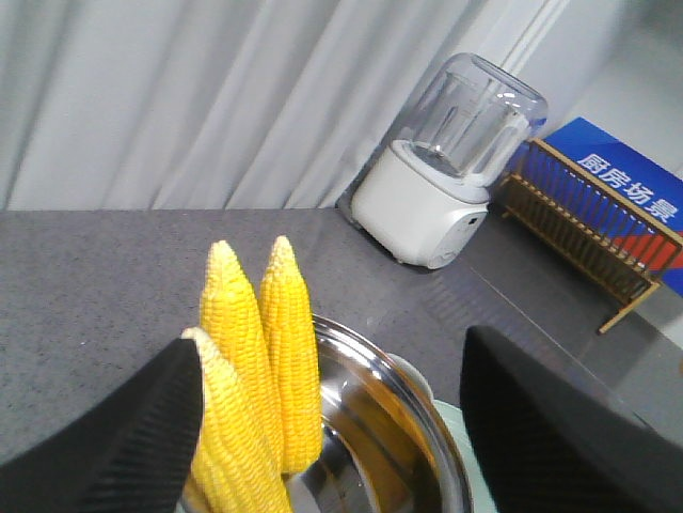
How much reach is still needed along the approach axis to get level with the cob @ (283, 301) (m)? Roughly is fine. About 0.26 meters along the axis.
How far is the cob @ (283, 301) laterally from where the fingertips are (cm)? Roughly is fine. Just about 3 centimeters to the left.
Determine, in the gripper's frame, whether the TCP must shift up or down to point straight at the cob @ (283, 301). It's down.
